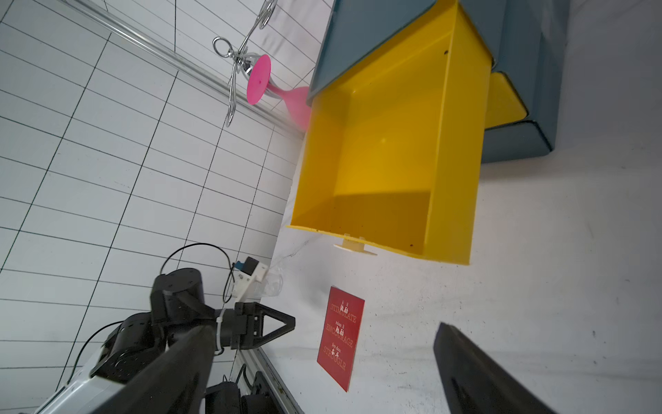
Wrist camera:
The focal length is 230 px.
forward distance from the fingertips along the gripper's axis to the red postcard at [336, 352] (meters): 0.212
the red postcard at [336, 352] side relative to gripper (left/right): right
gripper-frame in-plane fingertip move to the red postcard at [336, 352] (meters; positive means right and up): [0.023, -0.332]
